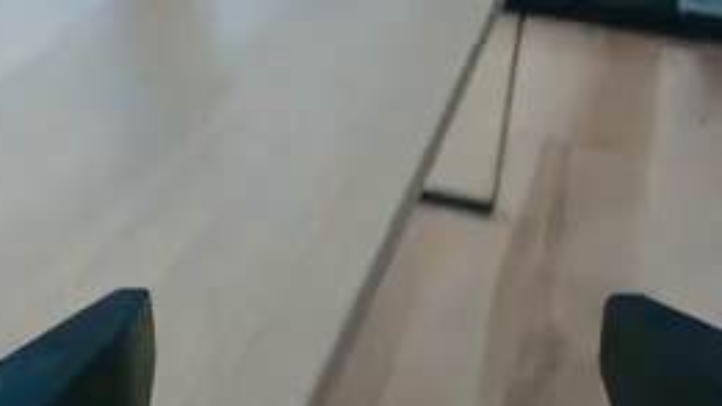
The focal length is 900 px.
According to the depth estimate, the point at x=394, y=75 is 24.9 cm from the camera.
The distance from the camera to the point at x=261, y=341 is 16.7 cm.
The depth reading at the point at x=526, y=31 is 58.7 cm.
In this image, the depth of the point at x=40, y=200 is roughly 19.8 cm.
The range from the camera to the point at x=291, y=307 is 17.5 cm.
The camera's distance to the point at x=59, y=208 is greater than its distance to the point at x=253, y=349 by 3.0 cm.
